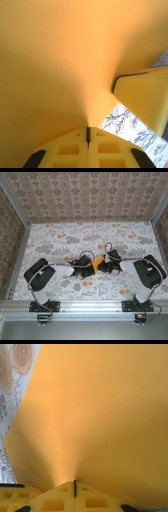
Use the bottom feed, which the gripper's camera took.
Is the target, the sheet at (110, 418), left or right of where the fingers are?
right

